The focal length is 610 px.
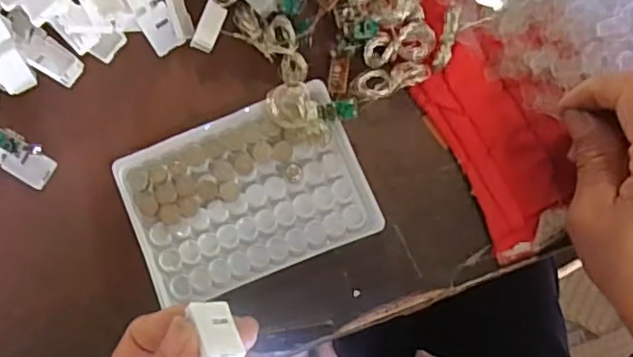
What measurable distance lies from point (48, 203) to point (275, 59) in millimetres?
157

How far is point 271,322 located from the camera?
0.329m

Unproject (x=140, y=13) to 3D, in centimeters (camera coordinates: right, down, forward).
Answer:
(-10.0, -9.3, 34.4)

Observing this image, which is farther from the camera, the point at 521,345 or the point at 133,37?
the point at 521,345

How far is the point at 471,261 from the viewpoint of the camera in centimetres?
33.9

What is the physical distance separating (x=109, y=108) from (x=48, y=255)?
0.306 ft

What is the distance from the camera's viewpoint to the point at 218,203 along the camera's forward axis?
339 millimetres

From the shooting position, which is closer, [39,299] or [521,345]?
[39,299]

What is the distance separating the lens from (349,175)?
0.346 meters

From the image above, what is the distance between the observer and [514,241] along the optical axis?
13.17 inches

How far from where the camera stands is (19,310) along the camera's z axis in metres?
0.331

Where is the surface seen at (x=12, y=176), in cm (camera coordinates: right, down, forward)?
(-17.8, -0.2, 34.3)

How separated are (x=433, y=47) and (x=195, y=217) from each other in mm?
163

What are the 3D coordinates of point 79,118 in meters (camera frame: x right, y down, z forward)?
(-0.141, -0.036, 0.354)

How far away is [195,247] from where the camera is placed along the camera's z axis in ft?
1.102

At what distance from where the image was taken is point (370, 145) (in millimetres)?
354

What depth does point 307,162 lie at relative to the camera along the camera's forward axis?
0.347 meters

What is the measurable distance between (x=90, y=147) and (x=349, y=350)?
0.277 meters

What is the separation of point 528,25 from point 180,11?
7.83 inches

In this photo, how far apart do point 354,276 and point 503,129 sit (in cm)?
11.7
